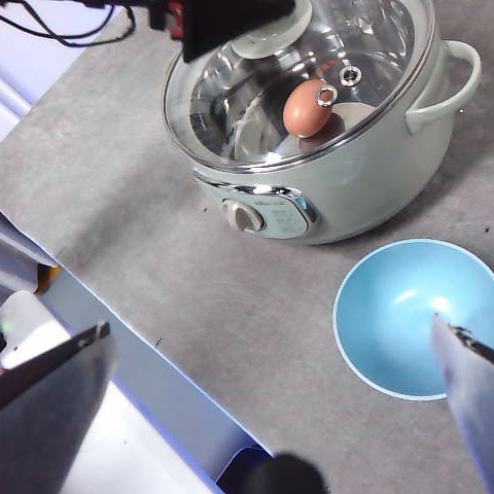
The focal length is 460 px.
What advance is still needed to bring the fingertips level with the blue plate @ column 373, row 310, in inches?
8.6 in
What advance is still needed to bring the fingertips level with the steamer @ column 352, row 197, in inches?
9.5 in
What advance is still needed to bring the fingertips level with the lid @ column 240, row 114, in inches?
15.7 in
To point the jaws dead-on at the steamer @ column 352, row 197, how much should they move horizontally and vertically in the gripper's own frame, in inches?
right 2.4 in / down 1.0 in
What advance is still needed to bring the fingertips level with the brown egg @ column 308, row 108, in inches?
13.1 in
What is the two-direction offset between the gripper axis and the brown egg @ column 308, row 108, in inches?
right 1.1 in / up 1.4 in
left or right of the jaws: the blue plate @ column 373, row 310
right
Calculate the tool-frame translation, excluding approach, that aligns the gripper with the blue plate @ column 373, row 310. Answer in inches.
right 3.1 in / down 4.5 in
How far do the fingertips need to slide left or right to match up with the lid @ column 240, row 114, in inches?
left 1.5 in
